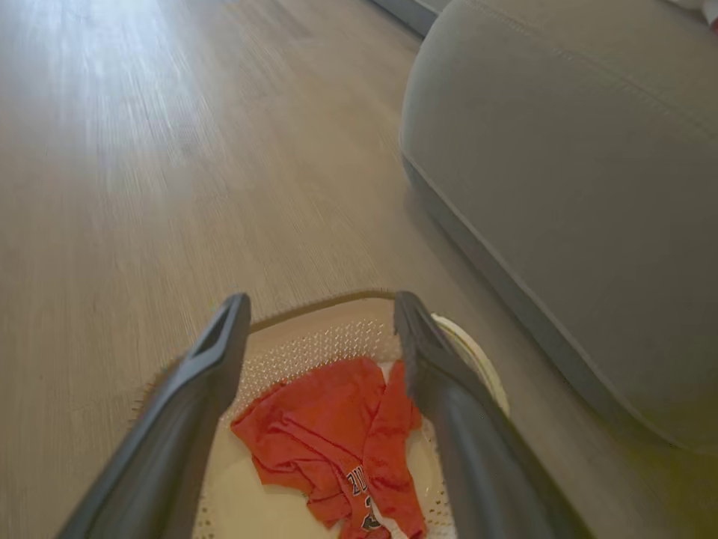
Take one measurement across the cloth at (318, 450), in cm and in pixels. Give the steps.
Physical size ≈ 16.8 cm
Edges: (252, 454), (403, 447)
Size in the image = √((403 − 252)² + (454 − 447)²) = 151 px
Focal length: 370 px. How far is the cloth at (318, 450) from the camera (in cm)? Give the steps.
Distance from the camera = focal length × physical size / size in the image = 370 × 16.8 / 151 = 41.2 cm
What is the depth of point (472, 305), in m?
0.559
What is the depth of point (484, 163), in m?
0.440
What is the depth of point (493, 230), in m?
0.455
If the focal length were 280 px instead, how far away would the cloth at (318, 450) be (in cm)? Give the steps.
Distance from the camera = focal length × physical size / size in the image = 280 × 16.8 / 151 = 31.2 cm
